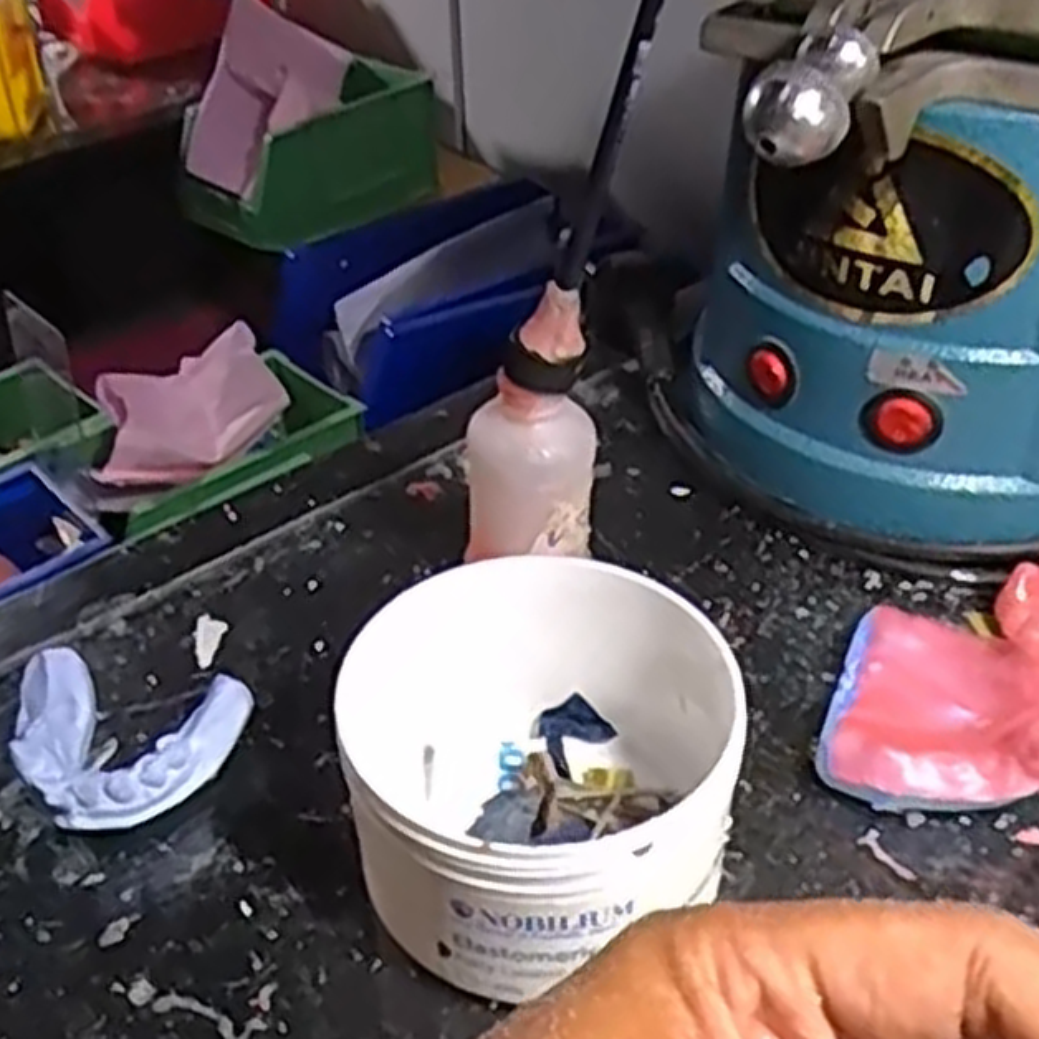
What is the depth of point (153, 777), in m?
0.323
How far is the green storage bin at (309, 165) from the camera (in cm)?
80.5
